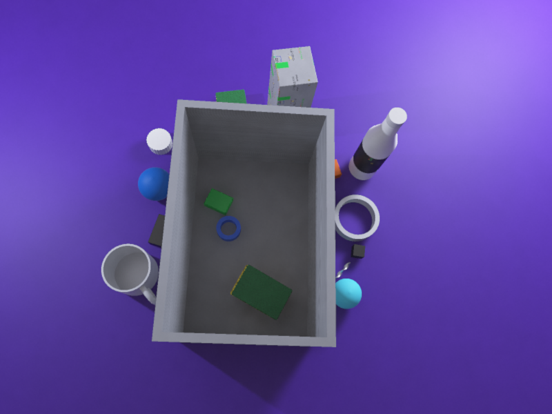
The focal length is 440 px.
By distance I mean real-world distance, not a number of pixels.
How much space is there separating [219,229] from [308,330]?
258 millimetres

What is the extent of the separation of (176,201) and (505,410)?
721 mm

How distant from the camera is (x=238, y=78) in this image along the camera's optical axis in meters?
0.990

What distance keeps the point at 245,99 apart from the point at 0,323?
65.7 cm

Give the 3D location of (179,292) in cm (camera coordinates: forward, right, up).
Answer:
(76.2, -16.7, -14.9)

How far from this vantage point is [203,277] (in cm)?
85.7

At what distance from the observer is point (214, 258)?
0.869 m

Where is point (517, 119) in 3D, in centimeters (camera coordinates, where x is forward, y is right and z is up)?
(100.8, 55.5, 20.2)

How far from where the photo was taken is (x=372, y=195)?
0.932 metres

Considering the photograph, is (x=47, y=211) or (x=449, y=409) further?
(x=47, y=211)

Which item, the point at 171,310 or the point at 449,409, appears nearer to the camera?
the point at 171,310

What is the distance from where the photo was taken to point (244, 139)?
0.832 meters

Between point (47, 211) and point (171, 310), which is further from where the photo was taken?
point (47, 211)

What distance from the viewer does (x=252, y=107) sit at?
2.383 ft

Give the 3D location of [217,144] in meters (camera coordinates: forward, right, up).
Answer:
(0.857, -0.114, 0.122)

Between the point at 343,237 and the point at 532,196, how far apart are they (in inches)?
17.02

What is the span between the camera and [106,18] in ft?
3.317

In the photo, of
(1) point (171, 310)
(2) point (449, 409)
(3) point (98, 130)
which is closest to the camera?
(1) point (171, 310)

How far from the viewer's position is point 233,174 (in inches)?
36.27

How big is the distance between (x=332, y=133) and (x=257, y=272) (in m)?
0.285

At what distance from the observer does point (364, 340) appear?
2.778 ft

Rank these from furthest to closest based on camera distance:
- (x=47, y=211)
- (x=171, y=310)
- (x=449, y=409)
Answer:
(x=47, y=211) → (x=449, y=409) → (x=171, y=310)

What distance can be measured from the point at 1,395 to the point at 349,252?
69.0cm
